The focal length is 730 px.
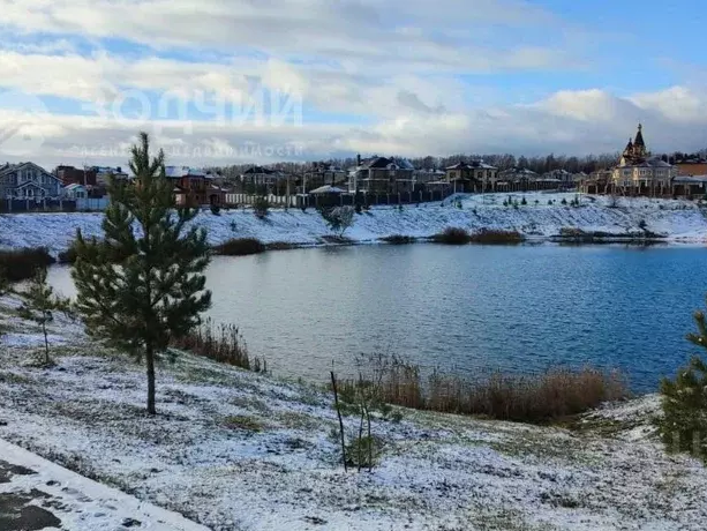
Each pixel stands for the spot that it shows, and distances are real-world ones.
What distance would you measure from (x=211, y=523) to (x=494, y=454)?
19.7 feet

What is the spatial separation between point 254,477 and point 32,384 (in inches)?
243

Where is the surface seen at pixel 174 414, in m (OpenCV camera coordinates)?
(-2.94, 2.46, 12.03)

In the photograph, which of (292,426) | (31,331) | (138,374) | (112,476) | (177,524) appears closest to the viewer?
(177,524)

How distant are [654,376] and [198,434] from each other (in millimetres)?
15072

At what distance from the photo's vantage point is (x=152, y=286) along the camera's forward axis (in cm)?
1199

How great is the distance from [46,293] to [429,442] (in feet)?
31.0

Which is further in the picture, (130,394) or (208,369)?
(208,369)

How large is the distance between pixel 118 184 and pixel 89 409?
3699 millimetres

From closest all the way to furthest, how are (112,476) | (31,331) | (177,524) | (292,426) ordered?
1. (177,524)
2. (112,476)
3. (292,426)
4. (31,331)

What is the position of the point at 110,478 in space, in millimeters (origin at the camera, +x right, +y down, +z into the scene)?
(-2722, 2379, 8176)

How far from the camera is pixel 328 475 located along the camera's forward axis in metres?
9.32

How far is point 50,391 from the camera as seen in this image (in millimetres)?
12626

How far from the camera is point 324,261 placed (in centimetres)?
5833

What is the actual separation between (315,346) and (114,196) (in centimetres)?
1379

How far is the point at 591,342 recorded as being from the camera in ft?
84.8

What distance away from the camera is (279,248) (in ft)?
233

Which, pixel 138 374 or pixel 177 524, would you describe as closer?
pixel 177 524

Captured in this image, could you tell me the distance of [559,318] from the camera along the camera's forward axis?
101 feet

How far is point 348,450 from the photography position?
1044cm

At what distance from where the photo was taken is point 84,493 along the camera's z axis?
7527mm

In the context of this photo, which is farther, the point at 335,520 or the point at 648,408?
the point at 648,408

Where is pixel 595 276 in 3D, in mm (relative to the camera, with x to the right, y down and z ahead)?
(15878, 722, 48211)
